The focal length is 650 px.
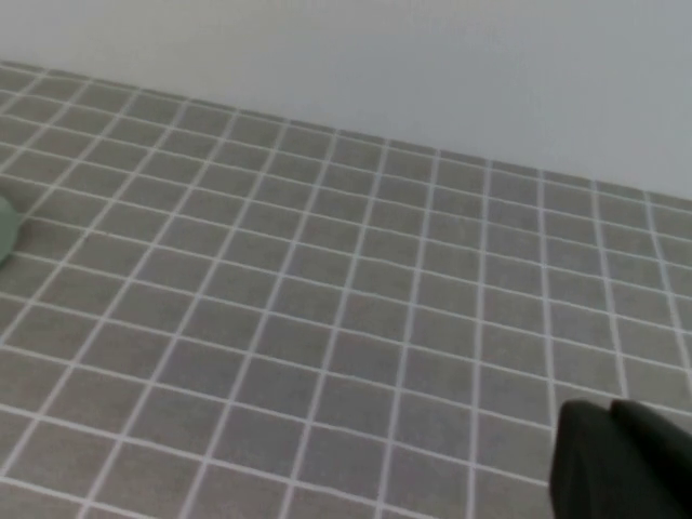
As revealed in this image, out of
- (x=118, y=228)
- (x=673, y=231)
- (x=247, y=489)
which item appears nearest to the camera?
(x=247, y=489)

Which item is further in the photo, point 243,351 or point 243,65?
point 243,65

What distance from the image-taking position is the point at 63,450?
365 millimetres

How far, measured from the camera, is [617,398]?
1.490ft

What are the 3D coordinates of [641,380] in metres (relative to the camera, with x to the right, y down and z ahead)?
(0.211, 0.076, 0.471)

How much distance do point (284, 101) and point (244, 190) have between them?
0.447 ft

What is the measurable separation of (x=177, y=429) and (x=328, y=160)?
31.9cm

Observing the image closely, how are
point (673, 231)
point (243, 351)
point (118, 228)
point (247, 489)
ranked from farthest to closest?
1. point (673, 231)
2. point (118, 228)
3. point (243, 351)
4. point (247, 489)

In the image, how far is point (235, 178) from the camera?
577 mm

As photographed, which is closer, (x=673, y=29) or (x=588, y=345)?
(x=588, y=345)

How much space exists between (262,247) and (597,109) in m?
0.341

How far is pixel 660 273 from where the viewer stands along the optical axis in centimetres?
56.8

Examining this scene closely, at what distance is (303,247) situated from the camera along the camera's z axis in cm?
52.2

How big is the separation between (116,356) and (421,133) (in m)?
0.378

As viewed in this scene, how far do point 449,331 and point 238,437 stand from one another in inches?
6.87

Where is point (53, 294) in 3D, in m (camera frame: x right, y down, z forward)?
(-0.197, 0.014, 0.447)

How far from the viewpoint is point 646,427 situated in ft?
0.338

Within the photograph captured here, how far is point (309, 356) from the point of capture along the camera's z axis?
0.440 metres

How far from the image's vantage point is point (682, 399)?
0.462 meters

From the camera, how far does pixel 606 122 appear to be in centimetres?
62.1

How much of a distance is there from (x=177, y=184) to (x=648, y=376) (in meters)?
0.397

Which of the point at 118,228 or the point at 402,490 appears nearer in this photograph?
the point at 402,490

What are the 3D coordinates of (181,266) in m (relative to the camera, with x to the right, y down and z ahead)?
(-0.121, -0.005, 0.485)
